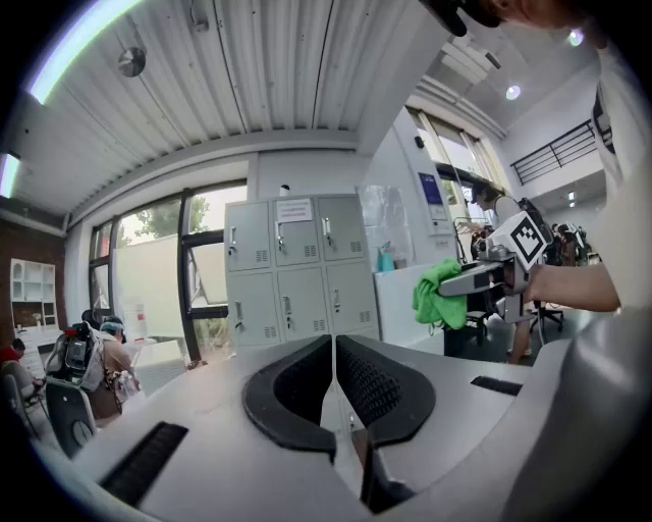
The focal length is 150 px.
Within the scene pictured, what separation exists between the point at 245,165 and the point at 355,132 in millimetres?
1348

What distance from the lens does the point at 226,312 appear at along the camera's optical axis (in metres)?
1.525

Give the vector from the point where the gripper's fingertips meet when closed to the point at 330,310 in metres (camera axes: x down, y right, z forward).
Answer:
(0.260, 0.008, 0.803)

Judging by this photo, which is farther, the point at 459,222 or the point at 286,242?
the point at 459,222

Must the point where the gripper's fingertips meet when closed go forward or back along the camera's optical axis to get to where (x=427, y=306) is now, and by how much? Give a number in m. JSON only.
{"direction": "forward", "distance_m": 0.103}

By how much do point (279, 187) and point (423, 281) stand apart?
1.550 metres

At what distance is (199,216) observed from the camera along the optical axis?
1578 millimetres

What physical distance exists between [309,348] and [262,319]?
897mm

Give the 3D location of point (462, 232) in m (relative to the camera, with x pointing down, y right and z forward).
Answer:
(-0.389, 1.963, 1.816)

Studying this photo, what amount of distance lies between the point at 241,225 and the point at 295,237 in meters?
0.356

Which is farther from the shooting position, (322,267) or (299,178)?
(299,178)

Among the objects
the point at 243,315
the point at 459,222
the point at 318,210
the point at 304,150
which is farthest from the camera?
the point at 459,222

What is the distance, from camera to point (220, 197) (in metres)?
1.641

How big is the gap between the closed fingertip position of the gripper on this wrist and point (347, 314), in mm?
874

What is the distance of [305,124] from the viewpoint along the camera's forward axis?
137.1 cm

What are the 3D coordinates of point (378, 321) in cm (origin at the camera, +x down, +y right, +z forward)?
(42.4, 34.3, 97.6)

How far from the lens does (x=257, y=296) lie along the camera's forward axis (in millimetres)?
852

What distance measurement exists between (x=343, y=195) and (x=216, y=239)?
154.8 centimetres

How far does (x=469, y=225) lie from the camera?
72.33 inches

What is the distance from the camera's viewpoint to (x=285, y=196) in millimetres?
953

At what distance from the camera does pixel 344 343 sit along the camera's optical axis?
96 mm

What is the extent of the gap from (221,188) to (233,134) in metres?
0.690

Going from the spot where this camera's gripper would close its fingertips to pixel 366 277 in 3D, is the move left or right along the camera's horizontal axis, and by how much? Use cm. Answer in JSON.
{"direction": "right", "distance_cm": 24.0}

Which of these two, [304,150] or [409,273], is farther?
[304,150]

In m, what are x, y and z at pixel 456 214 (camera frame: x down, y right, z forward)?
(-0.770, 2.207, 2.123)

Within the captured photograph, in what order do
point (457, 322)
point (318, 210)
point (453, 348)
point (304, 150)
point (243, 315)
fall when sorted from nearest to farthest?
point (457, 322)
point (243, 315)
point (318, 210)
point (453, 348)
point (304, 150)

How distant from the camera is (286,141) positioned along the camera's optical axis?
4.461 feet
